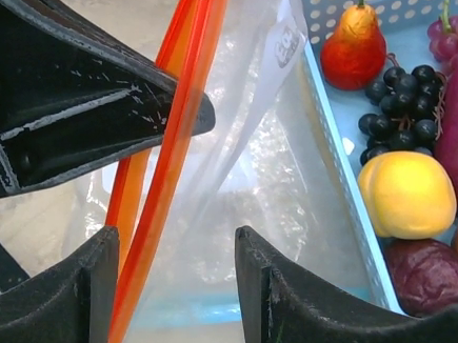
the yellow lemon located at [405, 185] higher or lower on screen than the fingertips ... Higher.
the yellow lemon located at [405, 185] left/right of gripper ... Right.
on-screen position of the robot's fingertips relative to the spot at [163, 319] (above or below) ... Above.
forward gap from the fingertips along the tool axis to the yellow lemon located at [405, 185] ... 8.9 centimetres.
